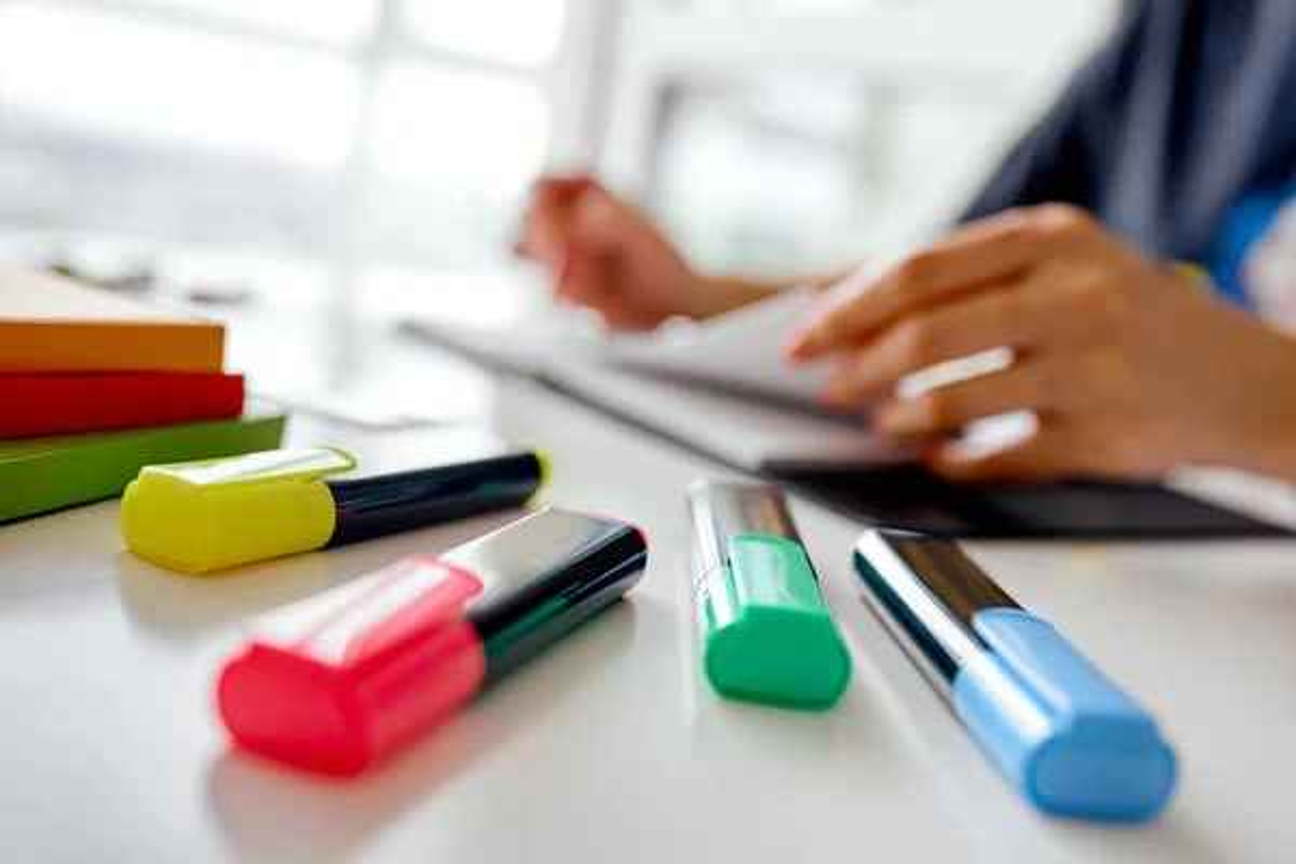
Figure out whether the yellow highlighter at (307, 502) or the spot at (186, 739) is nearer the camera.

spot at (186, 739)

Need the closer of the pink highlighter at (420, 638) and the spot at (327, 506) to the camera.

pink highlighter at (420, 638)

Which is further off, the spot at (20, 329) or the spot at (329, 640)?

spot at (20, 329)

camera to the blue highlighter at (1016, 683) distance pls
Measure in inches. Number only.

13.0

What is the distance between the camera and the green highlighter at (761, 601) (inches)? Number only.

13.5

